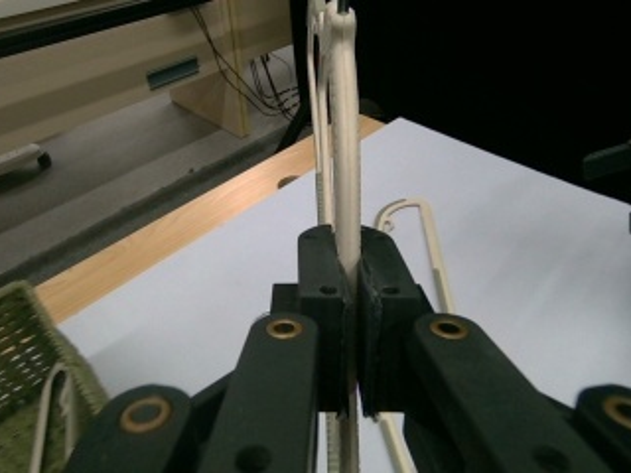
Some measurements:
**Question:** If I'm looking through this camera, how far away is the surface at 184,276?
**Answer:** 50 centimetres

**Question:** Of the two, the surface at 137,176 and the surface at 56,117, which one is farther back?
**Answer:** The surface at 137,176

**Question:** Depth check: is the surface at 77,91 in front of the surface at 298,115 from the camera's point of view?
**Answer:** Yes

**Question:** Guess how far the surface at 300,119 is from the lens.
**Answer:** 167 centimetres

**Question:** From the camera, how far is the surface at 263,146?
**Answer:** 188 centimetres

